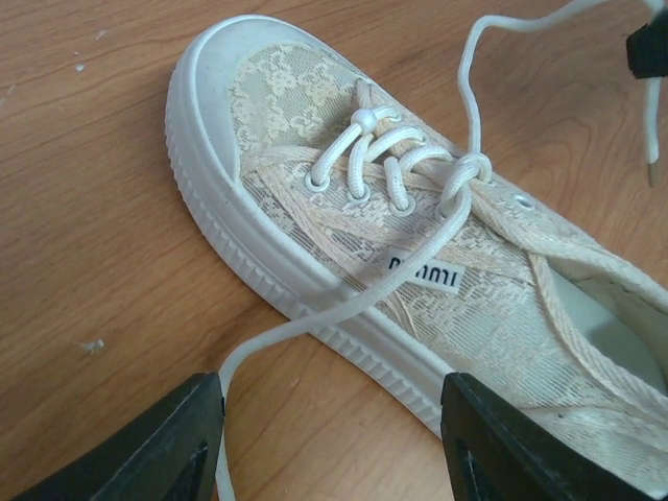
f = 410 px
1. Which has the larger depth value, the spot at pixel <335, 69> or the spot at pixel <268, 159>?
the spot at pixel <335, 69>
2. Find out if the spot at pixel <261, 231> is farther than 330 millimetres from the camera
no
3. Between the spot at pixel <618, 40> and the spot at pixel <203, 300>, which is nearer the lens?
the spot at pixel <203, 300>
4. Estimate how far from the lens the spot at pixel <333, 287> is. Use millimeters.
~136 millimetres
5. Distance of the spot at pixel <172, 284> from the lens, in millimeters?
~168 millimetres
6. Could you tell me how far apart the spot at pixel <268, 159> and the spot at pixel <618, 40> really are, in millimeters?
~338 millimetres
